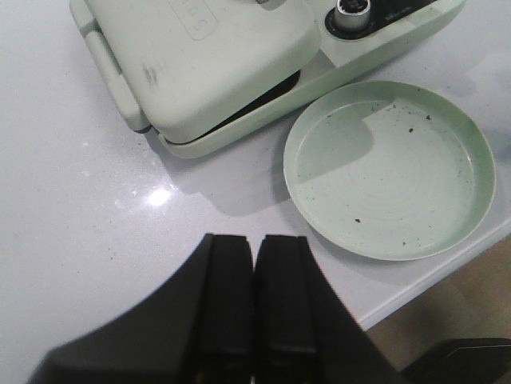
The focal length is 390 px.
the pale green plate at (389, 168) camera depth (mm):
370
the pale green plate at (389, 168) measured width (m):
0.182
